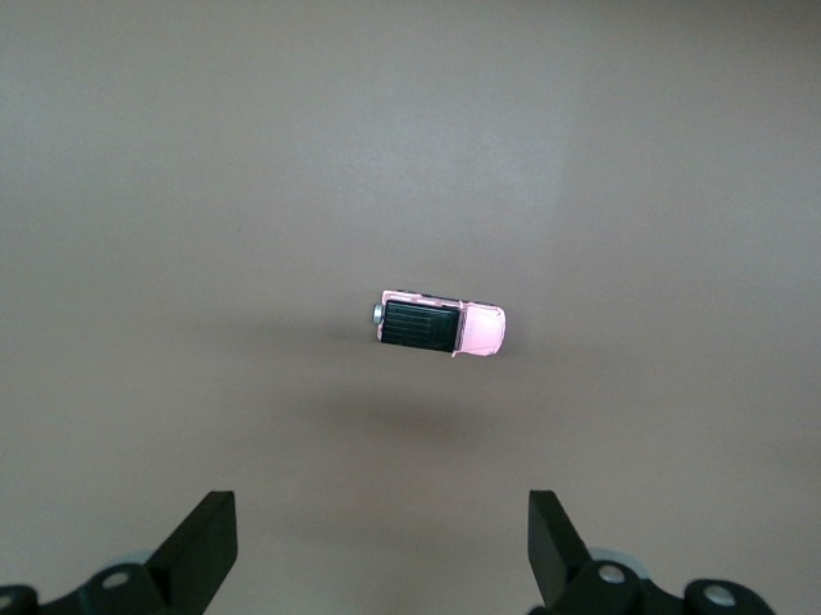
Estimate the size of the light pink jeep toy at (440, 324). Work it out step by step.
True size ≈ 12.9 cm
Endpoints: (374, 314), (503, 334)
Size in the image = √((503 - 374)² + (334 - 314)²) = 131 px
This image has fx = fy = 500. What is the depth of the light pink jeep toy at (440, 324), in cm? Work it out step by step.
Distance = focal length × true size / size in the image = 500 × 12.9 / 131 = 49.2 cm
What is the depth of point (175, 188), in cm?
49.7
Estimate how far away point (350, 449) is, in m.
0.534
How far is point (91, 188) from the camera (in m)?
0.498
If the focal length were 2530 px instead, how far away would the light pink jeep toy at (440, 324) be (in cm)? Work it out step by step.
Distance = focal length × true size / size in the image = 2530 × 12.9 / 131 = 249.1 cm
